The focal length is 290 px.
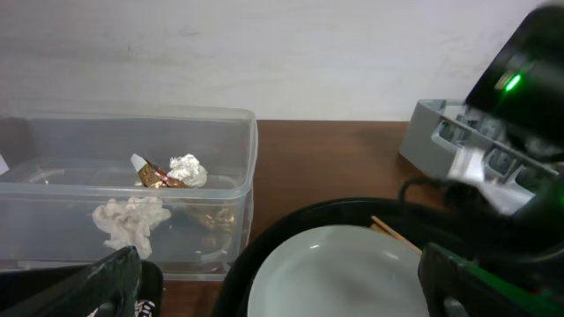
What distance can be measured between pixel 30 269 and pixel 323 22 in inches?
22.15

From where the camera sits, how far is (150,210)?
0.234 m

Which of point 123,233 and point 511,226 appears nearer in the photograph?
point 511,226

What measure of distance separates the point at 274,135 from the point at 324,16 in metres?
0.248

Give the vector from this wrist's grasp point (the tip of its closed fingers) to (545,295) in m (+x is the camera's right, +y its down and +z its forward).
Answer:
(0.147, 0.042, 0.063)

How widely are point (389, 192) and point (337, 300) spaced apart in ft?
0.711

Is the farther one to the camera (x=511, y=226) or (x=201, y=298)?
(x=201, y=298)

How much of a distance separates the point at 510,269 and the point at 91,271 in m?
0.211

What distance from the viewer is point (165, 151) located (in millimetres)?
405

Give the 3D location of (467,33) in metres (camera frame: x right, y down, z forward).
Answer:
(0.402, -0.273, 0.616)

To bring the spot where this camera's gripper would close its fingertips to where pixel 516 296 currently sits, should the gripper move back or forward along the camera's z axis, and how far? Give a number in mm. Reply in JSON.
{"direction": "back", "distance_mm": 34}

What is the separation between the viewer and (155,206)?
0.232 m

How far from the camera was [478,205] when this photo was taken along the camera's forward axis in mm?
208

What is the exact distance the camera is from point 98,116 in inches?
14.94

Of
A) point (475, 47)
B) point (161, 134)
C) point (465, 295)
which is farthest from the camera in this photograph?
point (475, 47)

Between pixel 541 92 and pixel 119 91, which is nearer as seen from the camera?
pixel 541 92

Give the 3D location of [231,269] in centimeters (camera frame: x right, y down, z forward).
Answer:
(-4.7, 10.2, 26.4)

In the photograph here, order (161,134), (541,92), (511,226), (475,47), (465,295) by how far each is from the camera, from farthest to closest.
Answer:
(475,47)
(161,134)
(511,226)
(541,92)
(465,295)

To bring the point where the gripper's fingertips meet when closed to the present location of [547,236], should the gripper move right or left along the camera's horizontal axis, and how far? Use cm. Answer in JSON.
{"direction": "right", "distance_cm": 15.9}

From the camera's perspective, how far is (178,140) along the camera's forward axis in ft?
1.305

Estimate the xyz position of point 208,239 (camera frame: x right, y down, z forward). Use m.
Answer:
(-0.067, 0.072, 0.257)

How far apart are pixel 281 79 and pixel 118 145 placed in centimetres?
33.4

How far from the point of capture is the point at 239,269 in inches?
10.51

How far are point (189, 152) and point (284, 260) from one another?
0.682ft

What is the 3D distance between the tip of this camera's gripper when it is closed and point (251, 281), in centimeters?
19.4

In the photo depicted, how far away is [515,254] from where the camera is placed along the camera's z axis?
172 millimetres

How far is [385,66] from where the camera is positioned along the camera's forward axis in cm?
62.0
